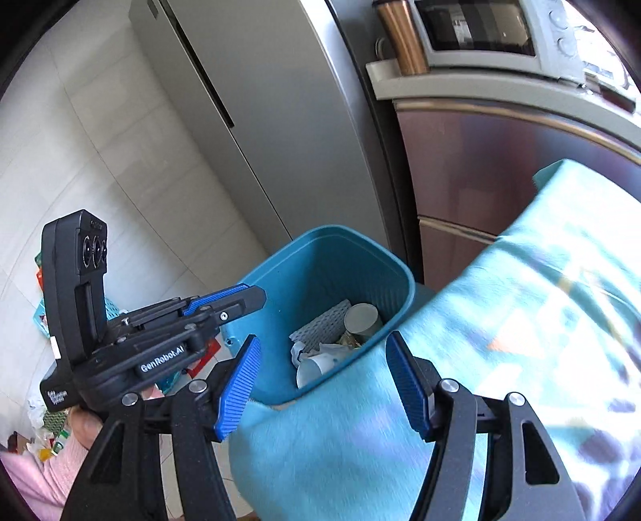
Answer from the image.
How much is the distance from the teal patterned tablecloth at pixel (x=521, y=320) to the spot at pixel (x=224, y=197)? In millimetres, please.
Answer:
1366 mm
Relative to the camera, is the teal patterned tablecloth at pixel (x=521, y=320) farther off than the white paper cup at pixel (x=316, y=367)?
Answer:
No
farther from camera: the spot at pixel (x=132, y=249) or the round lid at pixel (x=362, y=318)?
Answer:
The spot at pixel (x=132, y=249)
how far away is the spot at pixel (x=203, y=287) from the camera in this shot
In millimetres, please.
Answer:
1318 mm
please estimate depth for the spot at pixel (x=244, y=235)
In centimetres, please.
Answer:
139.6 cm
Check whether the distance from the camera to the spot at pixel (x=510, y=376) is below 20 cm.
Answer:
Yes
